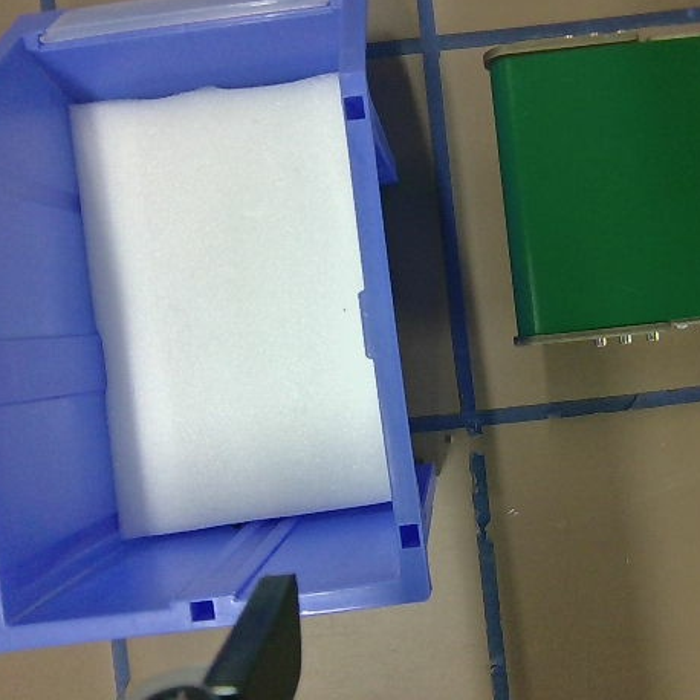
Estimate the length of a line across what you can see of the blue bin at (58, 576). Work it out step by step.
Actual size ~ 32.6 cm
Edges: (136, 3), (216, 625)
Size in pixels = sqrt((216 - 136)**2 + (625 - 3)**2) = 627 px
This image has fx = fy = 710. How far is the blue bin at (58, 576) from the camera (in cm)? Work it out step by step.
Distance = focal length * actual size / size in pixels = 710 * 32.6 / 627 = 36.9 cm
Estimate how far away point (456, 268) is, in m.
0.45
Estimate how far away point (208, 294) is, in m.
0.41
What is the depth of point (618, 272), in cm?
37.3
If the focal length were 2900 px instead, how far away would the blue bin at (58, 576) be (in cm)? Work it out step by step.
Distance = focal length * actual size / size in pixels = 2900 * 32.6 / 627 = 150.8 cm
